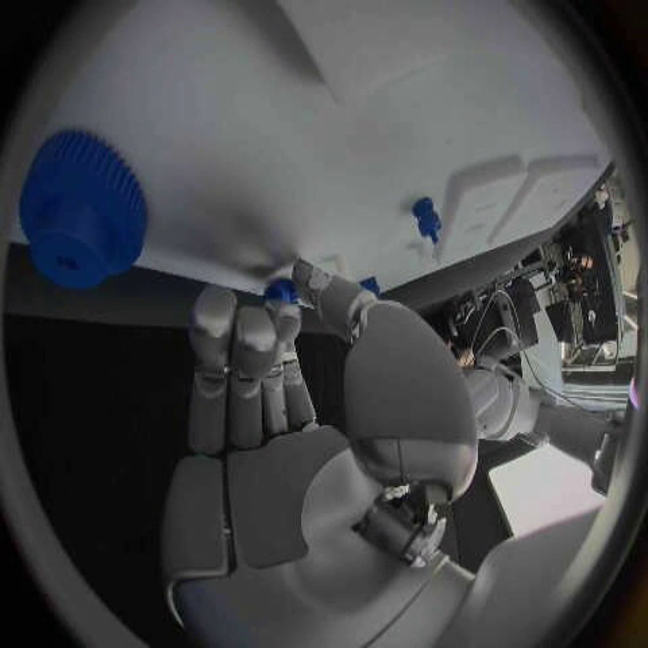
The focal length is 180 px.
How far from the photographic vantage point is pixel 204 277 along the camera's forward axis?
0.11 m

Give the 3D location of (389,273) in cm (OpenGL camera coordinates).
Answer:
(7.6, 4.2, -18.7)

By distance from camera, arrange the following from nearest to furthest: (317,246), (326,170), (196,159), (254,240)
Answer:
(196,159) → (326,170) → (254,240) → (317,246)

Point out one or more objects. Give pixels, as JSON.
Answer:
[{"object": "blue gear", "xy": [81, 207]}]

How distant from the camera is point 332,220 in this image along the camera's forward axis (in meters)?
0.09

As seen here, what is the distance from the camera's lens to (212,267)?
0.10 m

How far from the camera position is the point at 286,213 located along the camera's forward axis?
8.1cm

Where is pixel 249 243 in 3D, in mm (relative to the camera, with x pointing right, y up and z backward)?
(-39, 35, -93)

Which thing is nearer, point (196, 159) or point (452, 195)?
point (196, 159)

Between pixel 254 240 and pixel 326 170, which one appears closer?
pixel 326 170

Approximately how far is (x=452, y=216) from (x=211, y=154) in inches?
5.14

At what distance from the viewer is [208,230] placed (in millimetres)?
74

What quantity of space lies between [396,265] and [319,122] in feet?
0.48

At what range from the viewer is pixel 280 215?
0.08m

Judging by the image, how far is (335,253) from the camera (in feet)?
0.41

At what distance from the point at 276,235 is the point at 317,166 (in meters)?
0.04

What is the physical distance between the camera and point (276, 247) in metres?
0.10

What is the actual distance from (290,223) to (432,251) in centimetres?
14.6
